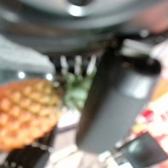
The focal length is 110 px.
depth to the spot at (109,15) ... 4 cm
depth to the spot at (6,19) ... 5 cm
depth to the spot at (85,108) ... 7 cm
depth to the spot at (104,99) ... 6 cm
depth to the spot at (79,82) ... 15 cm
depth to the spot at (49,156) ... 15 cm
